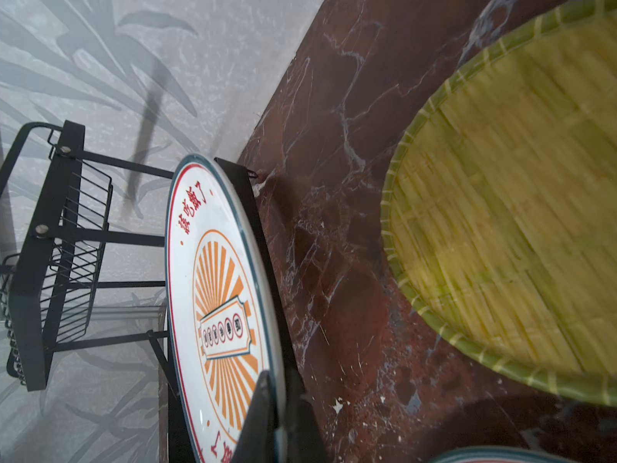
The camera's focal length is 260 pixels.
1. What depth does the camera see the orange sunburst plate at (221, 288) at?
148 millimetres
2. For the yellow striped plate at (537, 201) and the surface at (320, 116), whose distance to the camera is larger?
the surface at (320, 116)
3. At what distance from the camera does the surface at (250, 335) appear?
121 millimetres
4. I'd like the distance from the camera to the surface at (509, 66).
170 millimetres
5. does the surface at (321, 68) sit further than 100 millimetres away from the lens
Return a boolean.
true
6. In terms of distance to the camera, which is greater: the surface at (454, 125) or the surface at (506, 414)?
the surface at (454, 125)
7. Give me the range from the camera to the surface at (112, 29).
311 millimetres
